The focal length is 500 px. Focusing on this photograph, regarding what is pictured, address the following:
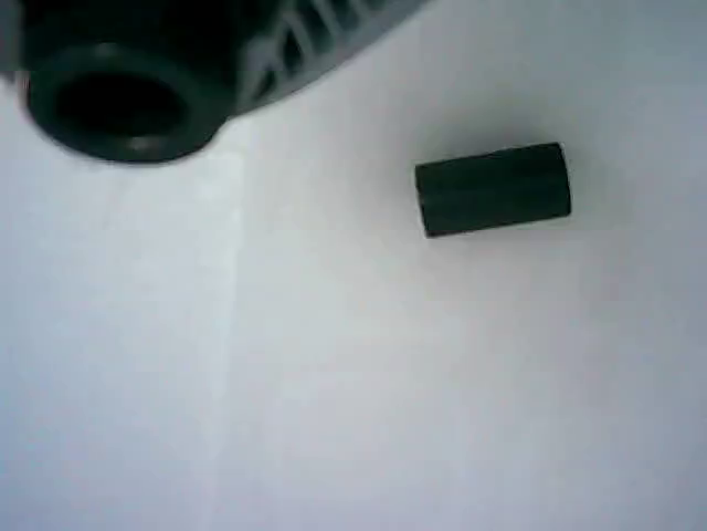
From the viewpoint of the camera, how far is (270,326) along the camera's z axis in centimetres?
20.9

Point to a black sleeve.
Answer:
(494, 190)

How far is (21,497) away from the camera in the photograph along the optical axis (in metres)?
0.202

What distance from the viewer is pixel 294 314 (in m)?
0.208
